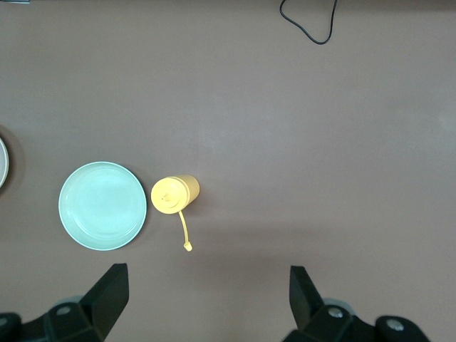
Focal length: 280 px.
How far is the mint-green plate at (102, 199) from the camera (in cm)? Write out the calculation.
Actual size ≈ 19.8 cm
Edges: (102, 162), (102, 250)
Apparent size = 250 − 162 = 88 px
Distance from the camera = focal length × actual size ÷ apparent size = 280 × 19.8 ÷ 88 = 63.0 cm
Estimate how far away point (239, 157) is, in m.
0.625
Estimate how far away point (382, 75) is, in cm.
61.8
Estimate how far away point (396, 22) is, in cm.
61.6
